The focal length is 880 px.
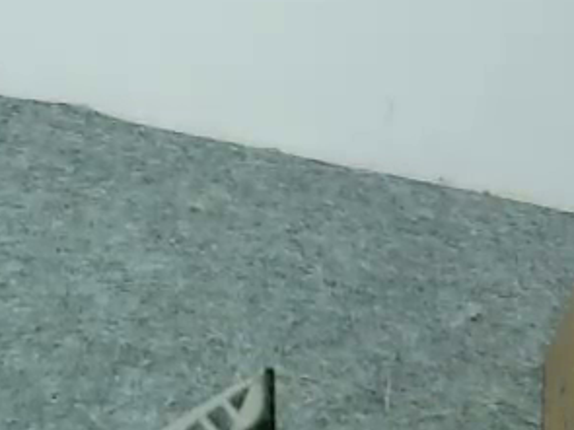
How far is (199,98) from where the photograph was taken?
621 mm

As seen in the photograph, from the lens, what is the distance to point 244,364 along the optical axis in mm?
438

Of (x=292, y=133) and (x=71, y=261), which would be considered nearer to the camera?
(x=71, y=261)

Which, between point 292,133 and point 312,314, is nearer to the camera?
point 312,314

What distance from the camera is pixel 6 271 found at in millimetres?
466

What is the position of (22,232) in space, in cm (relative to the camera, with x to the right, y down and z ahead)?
(-14.3, 1.0, 49.4)

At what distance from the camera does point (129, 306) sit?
0.459m

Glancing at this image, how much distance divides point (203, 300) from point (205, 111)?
7.57 inches

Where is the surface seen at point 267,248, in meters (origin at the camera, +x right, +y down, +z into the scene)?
(-0.011, 0.020, 0.520)

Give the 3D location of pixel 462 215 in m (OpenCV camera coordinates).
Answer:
(0.117, 0.000, 0.580)

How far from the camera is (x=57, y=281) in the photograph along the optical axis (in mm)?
466

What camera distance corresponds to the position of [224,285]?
1.594 feet

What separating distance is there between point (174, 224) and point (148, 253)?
3.1cm

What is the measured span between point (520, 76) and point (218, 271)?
0.246 metres

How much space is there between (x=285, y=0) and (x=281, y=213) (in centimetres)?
13.9

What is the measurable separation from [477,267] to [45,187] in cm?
26.2

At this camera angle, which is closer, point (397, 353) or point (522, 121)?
point (397, 353)

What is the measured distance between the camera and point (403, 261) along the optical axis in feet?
1.734

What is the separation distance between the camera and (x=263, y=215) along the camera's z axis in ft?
1.787

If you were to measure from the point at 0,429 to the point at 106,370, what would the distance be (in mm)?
55

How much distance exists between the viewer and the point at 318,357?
0.451 m
